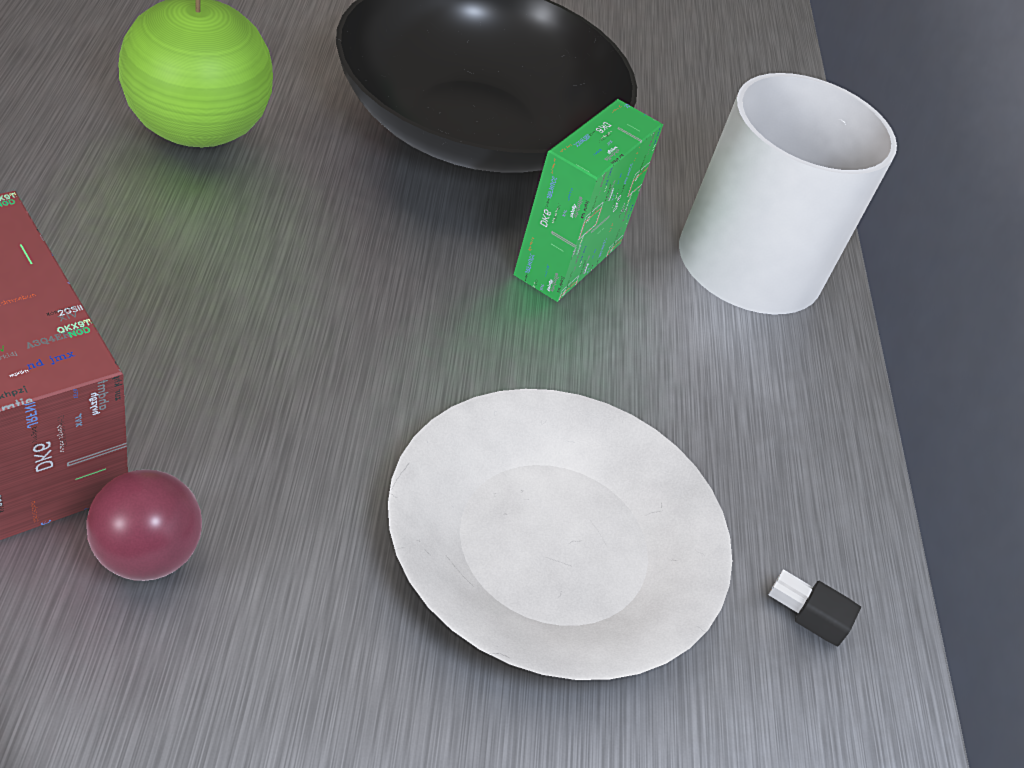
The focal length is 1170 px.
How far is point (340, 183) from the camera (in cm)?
65.4
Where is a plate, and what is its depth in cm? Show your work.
Position in the image: (560, 534)
Opposite edges: (392, 478), (727, 590)
Apparent size = √((727 − 392)² + (590 − 478)²) = 353 px
Real size ≈ 14.9 cm
Depth = focal length × real size / apparent size = 1170 × 14.9 / 353 = 49.4 cm
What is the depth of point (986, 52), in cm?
117.1
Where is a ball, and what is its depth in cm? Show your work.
Position in the image: (144, 525)
Opposite edges: (119, 575), (169, 474)
Apparent size = √((169 − 119)² + (575 − 474)²) = 113 px
Real size ≈ 4.2 cm
Depth = focal length × real size / apparent size = 1170 × 4.2 / 113 = 43.5 cm
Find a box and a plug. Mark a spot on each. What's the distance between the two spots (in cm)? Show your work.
Box: at (586, 198), depth ≈ 57.5 cm
Plug: at (817, 607), depth ≈ 50.5 cm
Difference across the image ≈ 20.9 cm
Depth difference = 57.5 − 50.5 = 7.0 cm
Distance = √(difference across the image² + depth difference²) = √(20.9² + 7.0²) = 22.0 cm
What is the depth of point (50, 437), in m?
0.44
